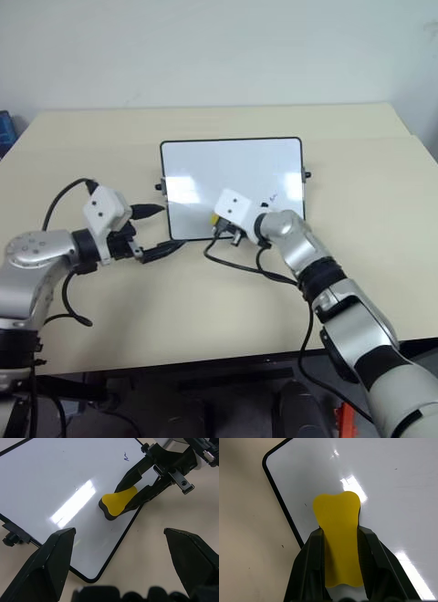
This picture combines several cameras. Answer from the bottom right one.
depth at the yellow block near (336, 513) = 9.9 cm
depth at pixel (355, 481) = 11.7 cm
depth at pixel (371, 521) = 11.0 cm
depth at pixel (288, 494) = 12.5 cm
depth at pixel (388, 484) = 11.2 cm
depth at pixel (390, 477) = 11.2 cm
